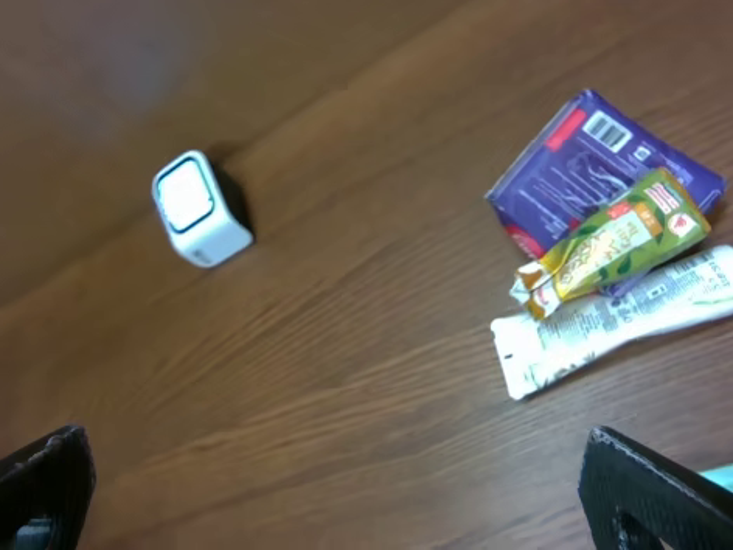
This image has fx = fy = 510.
**Need to know: does aligning with the green packet at (651, 224) require a leftward move of the jaws? Write 1 for yes and 0 for no.**
0

**whats the distance gripper tips -> the white tube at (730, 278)
Use millimeters.**
372 mm

**How should I move, left or right, to get my gripper in line with the purple packet at (592, 153)?**
right

